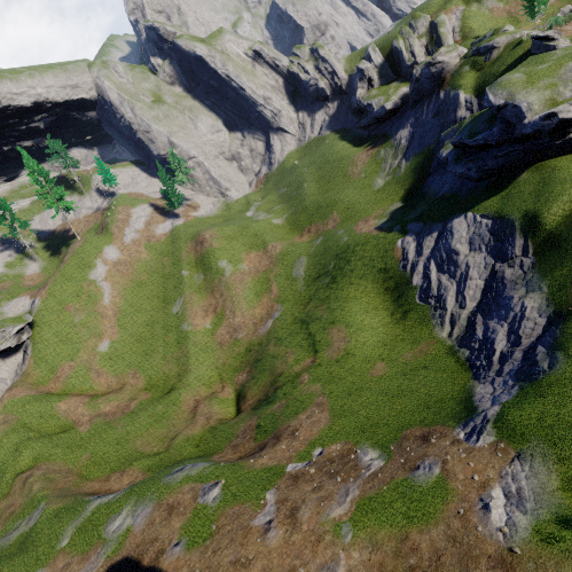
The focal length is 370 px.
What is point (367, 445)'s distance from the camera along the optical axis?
24.4m

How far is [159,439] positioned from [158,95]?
7128 centimetres

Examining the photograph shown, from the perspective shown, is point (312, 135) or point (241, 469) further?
point (312, 135)

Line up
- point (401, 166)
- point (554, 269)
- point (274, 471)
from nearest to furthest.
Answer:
point (274, 471) → point (554, 269) → point (401, 166)

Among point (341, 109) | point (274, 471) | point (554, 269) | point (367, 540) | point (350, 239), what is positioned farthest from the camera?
point (341, 109)

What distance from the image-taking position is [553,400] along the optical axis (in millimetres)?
19340

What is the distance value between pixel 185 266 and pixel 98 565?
1655 inches

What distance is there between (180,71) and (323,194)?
46775mm

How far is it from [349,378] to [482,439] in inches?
528

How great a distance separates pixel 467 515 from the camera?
54.1ft

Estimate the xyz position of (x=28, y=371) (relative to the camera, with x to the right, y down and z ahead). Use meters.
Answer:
(-34.37, 11.44, 47.25)

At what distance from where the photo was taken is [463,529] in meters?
16.1

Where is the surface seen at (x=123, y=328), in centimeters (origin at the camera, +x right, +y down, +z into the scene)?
(-2386, 621, 5254)

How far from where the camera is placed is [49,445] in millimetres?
36333

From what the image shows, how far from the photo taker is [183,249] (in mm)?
60906

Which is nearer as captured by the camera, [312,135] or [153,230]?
[153,230]

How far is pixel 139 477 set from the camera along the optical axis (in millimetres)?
31473

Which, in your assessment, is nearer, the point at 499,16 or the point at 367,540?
the point at 367,540

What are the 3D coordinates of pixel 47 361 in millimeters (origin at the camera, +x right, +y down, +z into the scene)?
(-32353, 10250, 48222)

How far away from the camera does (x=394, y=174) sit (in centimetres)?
5316

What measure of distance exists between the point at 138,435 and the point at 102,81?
72677 millimetres

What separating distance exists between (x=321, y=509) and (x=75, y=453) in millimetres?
28468

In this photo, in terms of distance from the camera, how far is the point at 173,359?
47.5m
